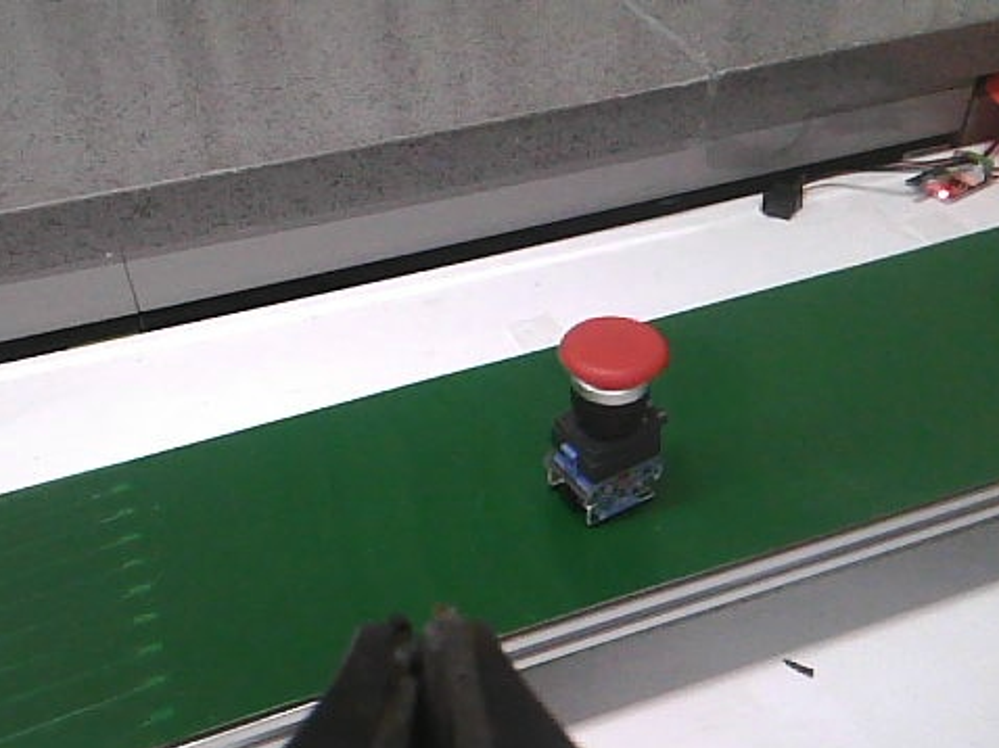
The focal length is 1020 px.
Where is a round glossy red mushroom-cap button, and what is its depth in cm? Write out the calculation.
Pixel: (611, 354)
Edge pixels: (561, 354), (667, 354)
Size in pixels = 667 - 561 = 106 px
Real size ~ 3.6 cm
Depth = focal length * real size / size in pixels = 1020 * 3.6 / 106 = 34.6 cm
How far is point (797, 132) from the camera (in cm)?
68.7
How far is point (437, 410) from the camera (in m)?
0.455
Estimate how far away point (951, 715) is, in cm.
40.5
